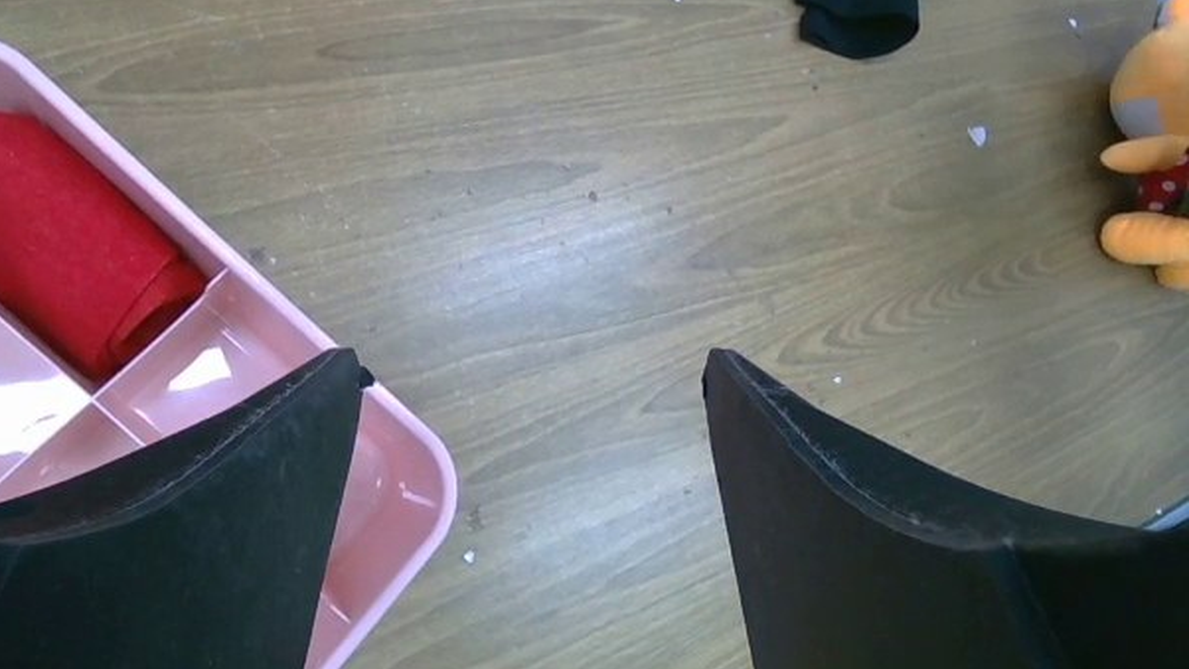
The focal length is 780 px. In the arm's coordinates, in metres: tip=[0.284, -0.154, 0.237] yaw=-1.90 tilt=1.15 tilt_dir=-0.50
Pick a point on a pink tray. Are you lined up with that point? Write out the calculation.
Pink tray: pixel (401, 468)
Where the gripper would land if lowered straight down: (402, 410)
Offset right in the picture ≈ 0.009 m
Offset up in the picture ≈ -0.019 m
Picture right, in the arm's axes = (cos(yaw), sin(yaw)) = (cos(-1.90), sin(-1.90)) = (-0.323, -0.946)
Picture up, in the arm's axes = (-sin(yaw), cos(yaw)) = (0.946, -0.323)
Move = offset right * picture right + offset up * picture up = 0.009 * (-0.323, -0.946) + (-0.019) * (0.946, -0.323) = (-0.021, -0.002) m
Goal = tip + move = (0.284, -0.154) + (-0.021, -0.002) = (0.263, -0.156) m
Length of the move = sqrt((-0.021)^2 + (-0.002)^2) = 0.021 m
Lined up (within 0.02 m)? 0.021 >= 0.02, so no
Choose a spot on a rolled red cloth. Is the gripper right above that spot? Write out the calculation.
Rolled red cloth: pixel (64, 251)
Where the gripper would land if lowered straight down: (402, 410)
Offset right in the picture ≈ -0.115 m
Offset up in the picture ≈ 0.053 m
Picture right, in the arm's axes = (cos(yaw), sin(yaw)) = (cos(-1.90), sin(-1.90)) = (-0.323, -0.946)
Picture up, in the arm's axes = (-sin(yaw), cos(yaw)) = (0.946, -0.323)
Move = offset right * picture right + offset up * picture up = -0.115 * (-0.323, -0.946) + 0.053 * (0.946, -0.323) = (0.087, 0.092) m
Goal = tip + move = (0.284, -0.154) + (0.087, 0.092) = (0.371, -0.062) m
Length of the move = sqrt(0.087^2 + 0.092^2) = 0.127 m
Lined up (within 0.02 m)? 0.127 >= 0.02, so no
